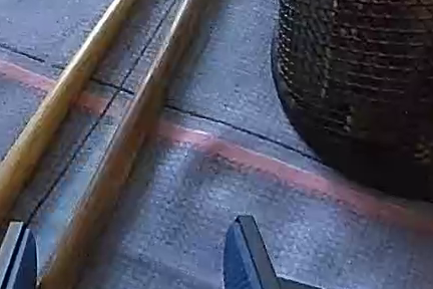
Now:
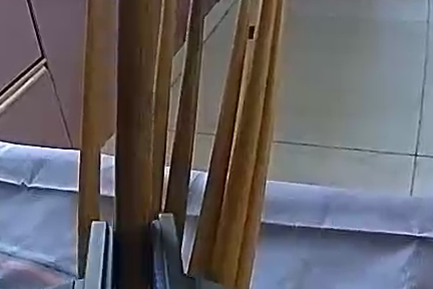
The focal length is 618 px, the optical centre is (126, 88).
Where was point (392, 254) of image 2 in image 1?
out of view
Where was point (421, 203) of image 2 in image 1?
out of view
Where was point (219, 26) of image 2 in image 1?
out of view
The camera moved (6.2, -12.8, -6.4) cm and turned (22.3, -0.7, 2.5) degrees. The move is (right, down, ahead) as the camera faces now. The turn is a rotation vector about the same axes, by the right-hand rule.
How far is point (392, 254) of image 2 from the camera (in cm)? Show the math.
Match in image 1: out of view, so can't triangulate
Depth ≈ 29.6 cm
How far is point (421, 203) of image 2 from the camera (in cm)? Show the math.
Match in image 1: out of view, so can't triangulate
Depth ≈ 31.7 cm
